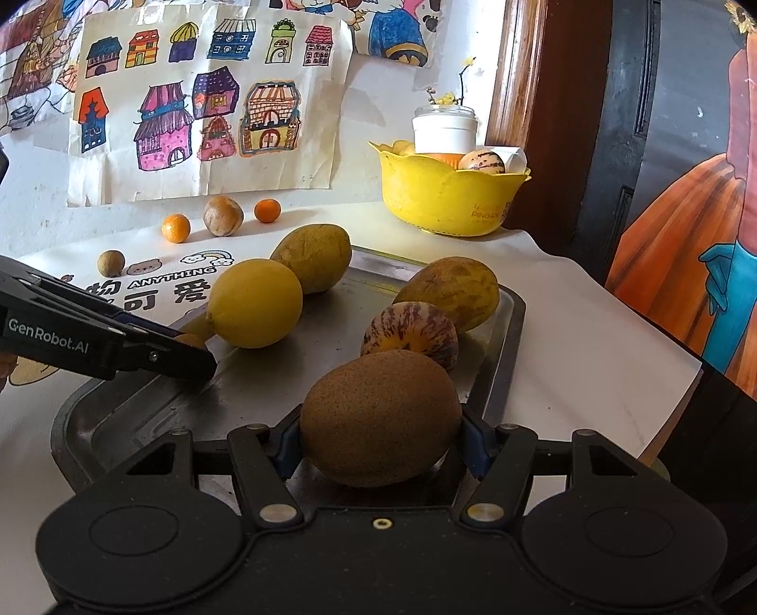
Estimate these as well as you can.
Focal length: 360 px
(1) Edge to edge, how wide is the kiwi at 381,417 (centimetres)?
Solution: About 5.4 cm across.
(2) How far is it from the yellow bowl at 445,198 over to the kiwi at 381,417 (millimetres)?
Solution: Just about 337 mm.
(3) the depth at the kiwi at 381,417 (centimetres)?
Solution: The kiwi at 381,417 sits about 10.3 cm away.
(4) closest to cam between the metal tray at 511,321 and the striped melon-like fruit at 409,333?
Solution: The striped melon-like fruit, it seems.
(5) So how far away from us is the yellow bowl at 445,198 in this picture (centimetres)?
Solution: It's roughly 38.4 cm from the lens.
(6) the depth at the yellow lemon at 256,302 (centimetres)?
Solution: It's roughly 19.1 cm from the lens.
